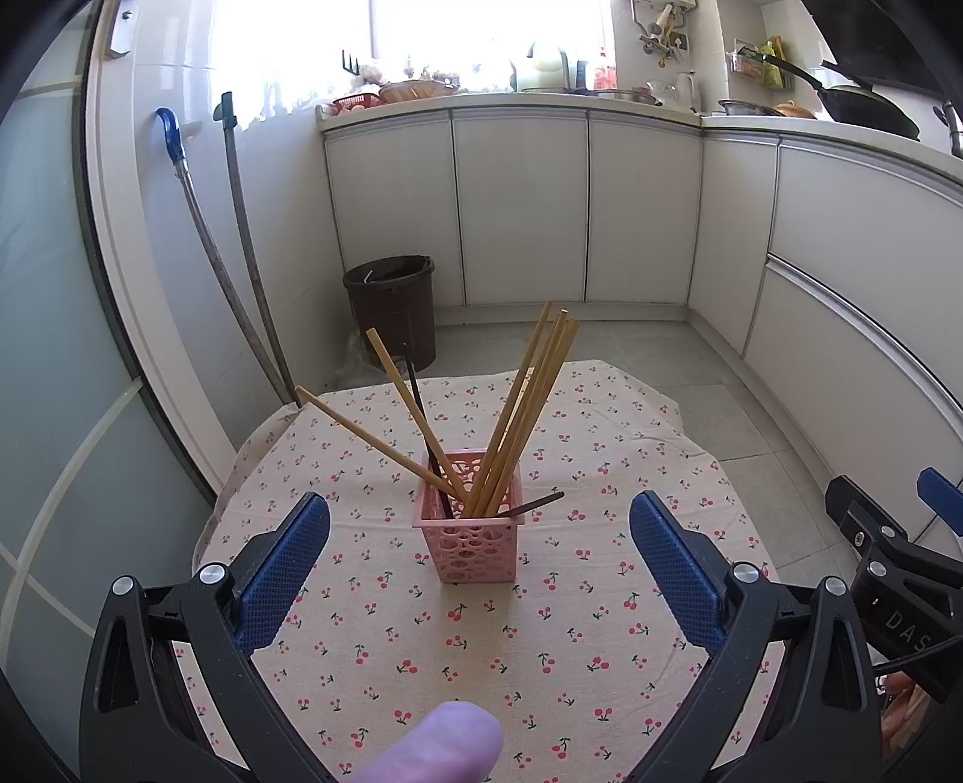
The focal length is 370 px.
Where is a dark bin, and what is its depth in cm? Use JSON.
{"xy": [389, 292], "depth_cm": 89.5}
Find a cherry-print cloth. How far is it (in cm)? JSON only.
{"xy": [576, 653], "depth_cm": 23.8}
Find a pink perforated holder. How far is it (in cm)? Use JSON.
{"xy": [469, 550], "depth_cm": 26.5}
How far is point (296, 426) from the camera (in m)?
0.50
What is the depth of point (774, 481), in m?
0.63
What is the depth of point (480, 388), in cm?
52.6
